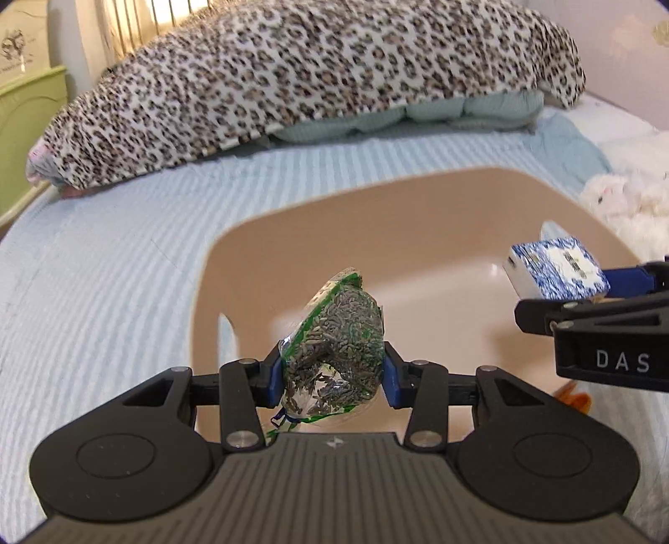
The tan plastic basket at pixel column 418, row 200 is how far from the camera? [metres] 0.260 metres
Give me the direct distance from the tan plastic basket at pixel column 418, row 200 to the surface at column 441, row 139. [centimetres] 41.2 centimetres
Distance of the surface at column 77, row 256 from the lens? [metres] 0.409 metres
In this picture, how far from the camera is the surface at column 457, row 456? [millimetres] 52 millimetres
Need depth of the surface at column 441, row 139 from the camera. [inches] 22.8 inches
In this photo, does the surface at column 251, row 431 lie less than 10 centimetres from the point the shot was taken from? yes
